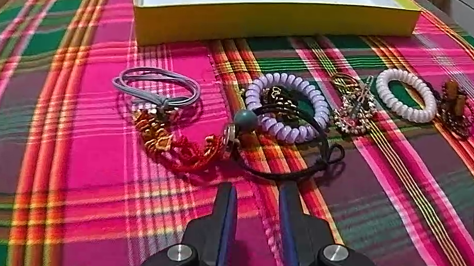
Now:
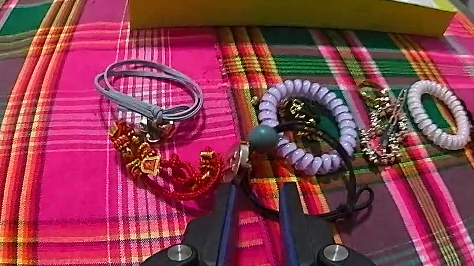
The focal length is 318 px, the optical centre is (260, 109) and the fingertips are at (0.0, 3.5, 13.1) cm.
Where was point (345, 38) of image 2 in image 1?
[319, 42]
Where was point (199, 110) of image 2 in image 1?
[196, 100]
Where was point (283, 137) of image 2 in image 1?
[265, 116]
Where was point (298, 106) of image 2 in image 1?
[277, 92]
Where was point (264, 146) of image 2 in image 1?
[247, 124]
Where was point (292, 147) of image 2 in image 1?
[273, 122]
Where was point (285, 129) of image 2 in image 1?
[267, 110]
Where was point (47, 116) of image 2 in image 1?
[72, 112]
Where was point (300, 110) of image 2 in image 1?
[279, 94]
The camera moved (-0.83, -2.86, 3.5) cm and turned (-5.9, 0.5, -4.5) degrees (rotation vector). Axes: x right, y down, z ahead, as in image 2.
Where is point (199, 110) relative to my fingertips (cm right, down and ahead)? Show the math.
In image 1: (196, 100)
Lens distortion: small
Without the rotation = (196, 100) rotated by (5.9, -0.5, 4.5) degrees = (195, 62)
Parallax in y = 62 − 110 = -48 px
Pixels from centre = 62 − 109 = -47 px
Depth = (focal length × move down − pixels from centre × move ahead) / parallax = (318 × (-2.86) − (-47) × 3.5) / (-48) = (-909.48 − (-164.5)) / (-48) = -744.98 / (-48) = 15.5 cm
Right of the camera = (x − centre x) × depth / focal length = (199 − 260) × 15.5 / 318 = -3.0 cm
Down from the camera = (y − centre y) × depth / focal length = (110 − 109) × 15.5 / 318 = 0.0 cm
Offset = (right, down, depth) − fingertips = (-3.0, 0.0, 15.5) − (0.0, 3.5, 13.1) = (-3.0, -3.5, 2.4) cm
Is that point where the fingertips would close? no
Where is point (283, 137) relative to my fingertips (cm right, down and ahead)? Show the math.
In image 1: (265, 116)
Lens distortion: small
Without the rotation = (265, 116) rotated by (5.9, -0.5, 4.5) degrees = (263, 83)
Parallax in y = 83 − 137 = -54 px
Pixels from centre = 83 − 109 = -26 px
Depth = (focal length × move down − pixels from centre × move ahead) / parallax = (318 × (-2.86) − (-26) × 3.5) / (-54) = (-909.48 − (-91)) / (-54) = -818.48 / (-54) = 15.2 cm
Right of the camera = (x − centre x) × depth / focal length = (283 − 260) × 15.2 / 318 = 1.1 cm
Down from the camera = (y − centre y) × depth / focal length = (137 − 109) × 15.2 / 318 = 1.3 cm
Offset = (right, down, depth) − fingertips = (1.1, 1.3, 15.2) − (0.0, 3.5, 13.1) = (1.1, -2.2, 2.1) cm
Is that point where the fingertips would close? no
